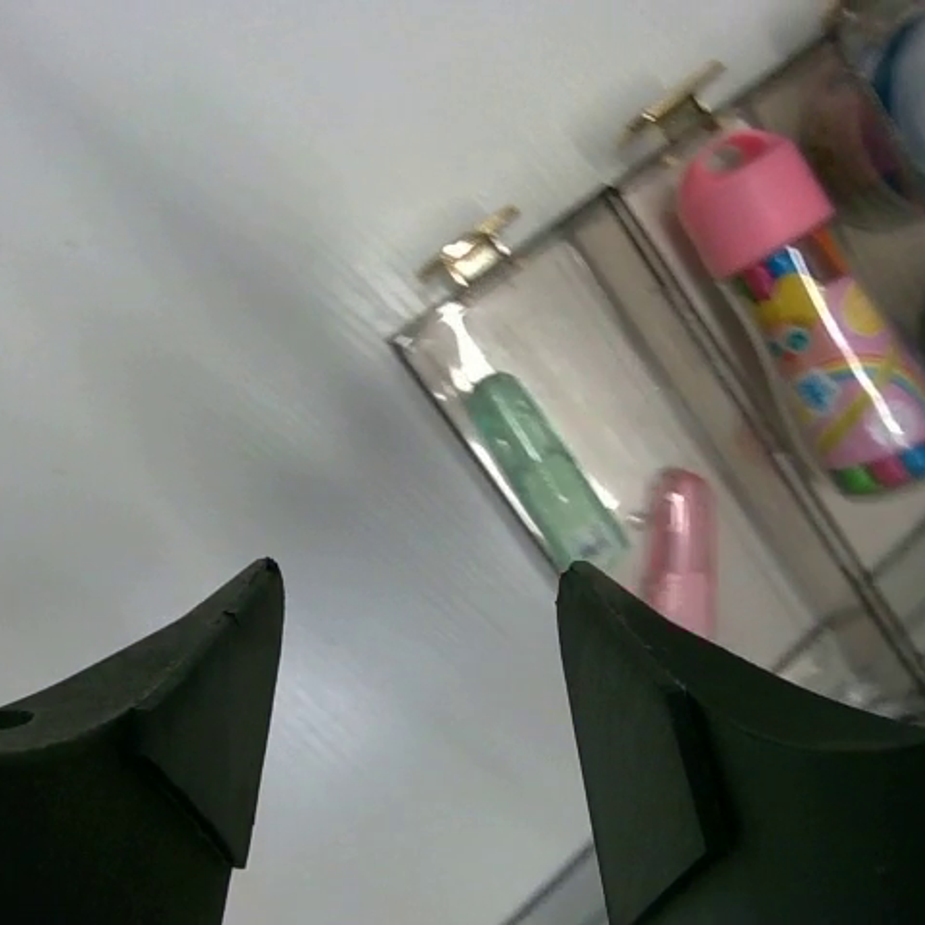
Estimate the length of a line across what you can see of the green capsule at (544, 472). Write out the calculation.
Physical size ≈ 2.5 cm
Edges: (514, 492), (570, 457)
Size in pixels = √((570 − 514)² + (492 − 457)²) = 66 px
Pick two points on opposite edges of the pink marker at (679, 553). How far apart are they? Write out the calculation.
Physical size ≈ 2.7 cm
Edges: (646, 553), (713, 553)
Size in pixels = 713 − 646 = 67 px
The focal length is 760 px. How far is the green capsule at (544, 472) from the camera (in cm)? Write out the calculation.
Distance from the camera = focal length × physical size ÷ size in pixels = 760 × 2.5 ÷ 66 = 28.8 cm
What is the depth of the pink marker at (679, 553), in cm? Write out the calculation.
Distance from the camera = focal length × physical size ÷ size in pixels = 760 × 2.7 ÷ 67 = 30.6 cm
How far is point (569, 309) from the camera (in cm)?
28.7
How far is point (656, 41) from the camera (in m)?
0.28
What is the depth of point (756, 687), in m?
0.09
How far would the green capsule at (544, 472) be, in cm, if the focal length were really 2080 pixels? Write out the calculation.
Distance from the camera = focal length × physical size ÷ size in pixels = 2080 × 2.5 ÷ 66 = 78.8 cm
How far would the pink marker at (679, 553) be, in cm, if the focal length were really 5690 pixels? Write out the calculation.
Distance from the camera = focal length × physical size ÷ size in pixels = 5690 × 2.7 ÷ 67 = 229.3 cm
